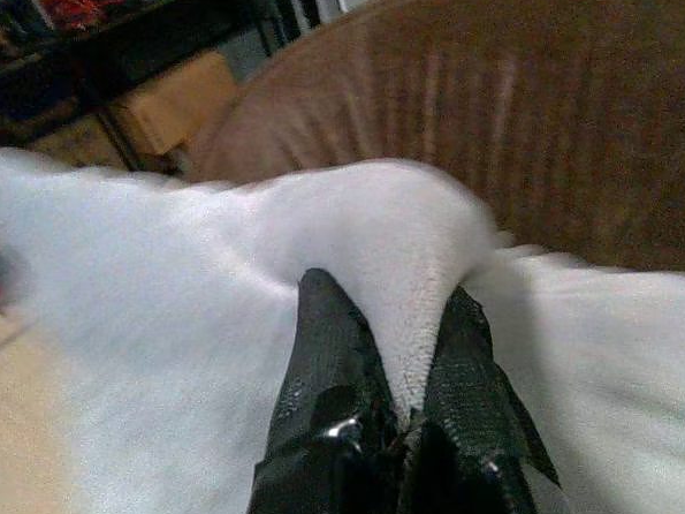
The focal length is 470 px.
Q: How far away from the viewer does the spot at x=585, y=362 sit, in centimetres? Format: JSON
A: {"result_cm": 9.5}
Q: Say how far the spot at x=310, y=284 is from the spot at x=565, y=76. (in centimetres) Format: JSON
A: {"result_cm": 49.8}
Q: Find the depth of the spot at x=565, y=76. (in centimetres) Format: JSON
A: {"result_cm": 47.8}
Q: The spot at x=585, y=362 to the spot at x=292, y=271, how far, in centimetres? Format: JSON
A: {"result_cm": 6.4}
